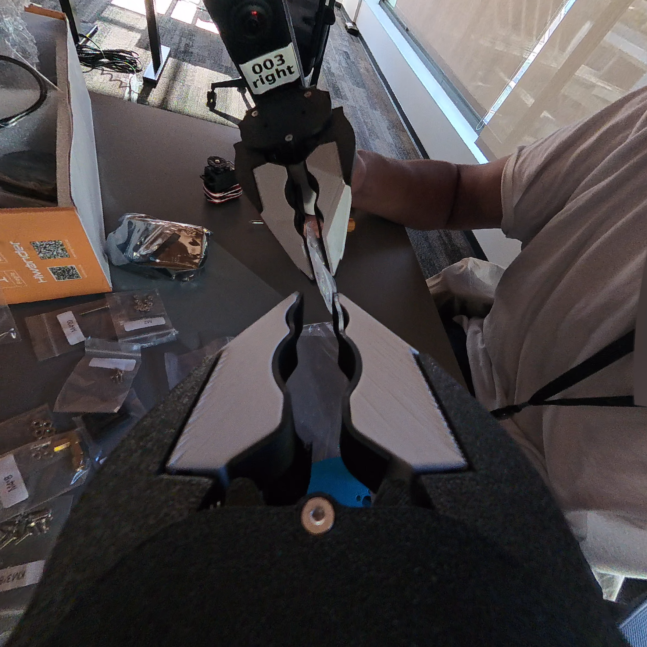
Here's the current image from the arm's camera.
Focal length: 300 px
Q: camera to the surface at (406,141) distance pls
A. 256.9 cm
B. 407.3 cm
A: A
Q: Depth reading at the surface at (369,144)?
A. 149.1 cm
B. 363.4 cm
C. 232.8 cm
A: C
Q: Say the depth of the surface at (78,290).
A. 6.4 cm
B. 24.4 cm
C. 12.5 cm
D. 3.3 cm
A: B
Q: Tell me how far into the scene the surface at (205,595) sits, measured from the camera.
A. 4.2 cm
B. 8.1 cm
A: A
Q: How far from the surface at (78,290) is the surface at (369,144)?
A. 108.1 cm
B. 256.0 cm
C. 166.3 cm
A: B
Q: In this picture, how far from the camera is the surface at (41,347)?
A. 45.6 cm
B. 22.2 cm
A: B
